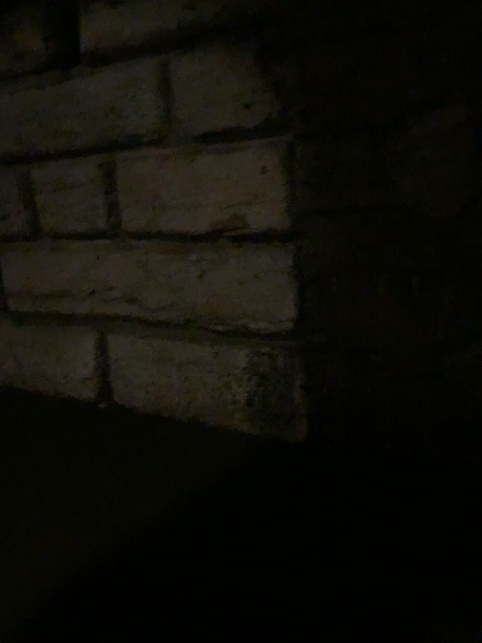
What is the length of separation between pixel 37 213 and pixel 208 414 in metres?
1.53

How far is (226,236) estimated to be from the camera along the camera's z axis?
2520 mm

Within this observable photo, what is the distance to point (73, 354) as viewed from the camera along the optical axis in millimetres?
3219

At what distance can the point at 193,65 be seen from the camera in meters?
2.38

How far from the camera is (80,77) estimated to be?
2754 millimetres

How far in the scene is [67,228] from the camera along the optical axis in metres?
3.00

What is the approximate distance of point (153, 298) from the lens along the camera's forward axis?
9.30ft

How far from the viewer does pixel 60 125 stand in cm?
285

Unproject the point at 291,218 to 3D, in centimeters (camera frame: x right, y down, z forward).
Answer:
(22, -42, 232)

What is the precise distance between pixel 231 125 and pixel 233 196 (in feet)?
1.00

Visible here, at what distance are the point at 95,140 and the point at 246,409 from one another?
62.5 inches

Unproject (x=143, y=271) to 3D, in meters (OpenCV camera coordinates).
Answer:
(-0.51, -0.23, 2.82)

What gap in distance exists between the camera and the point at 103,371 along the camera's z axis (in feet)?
10.3

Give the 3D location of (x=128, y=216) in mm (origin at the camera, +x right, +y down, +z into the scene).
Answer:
(-580, -510, 2770)

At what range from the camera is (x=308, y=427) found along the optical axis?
8.50ft
